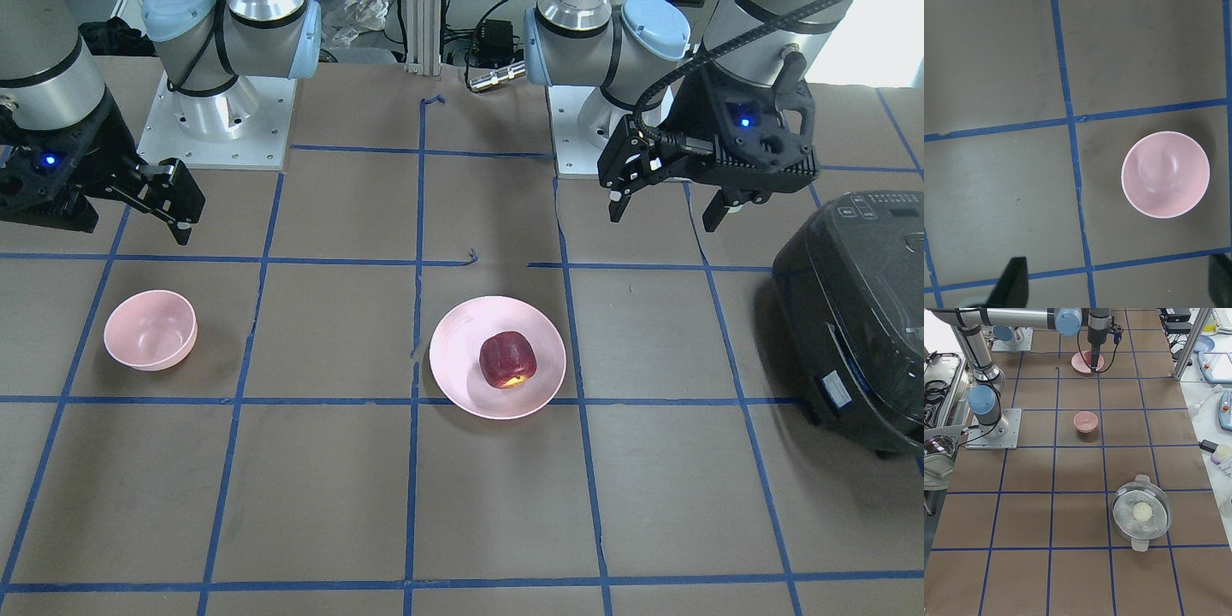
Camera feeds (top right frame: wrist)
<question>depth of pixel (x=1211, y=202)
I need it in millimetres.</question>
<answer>455</answer>
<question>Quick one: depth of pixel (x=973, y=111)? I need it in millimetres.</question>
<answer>430</answer>
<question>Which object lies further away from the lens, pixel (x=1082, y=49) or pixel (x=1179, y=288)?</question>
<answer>pixel (x=1179, y=288)</answer>
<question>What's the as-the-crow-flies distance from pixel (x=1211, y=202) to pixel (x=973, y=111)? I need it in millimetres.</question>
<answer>381</answer>
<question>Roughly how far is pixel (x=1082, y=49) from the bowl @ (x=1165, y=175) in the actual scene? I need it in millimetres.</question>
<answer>219</answer>
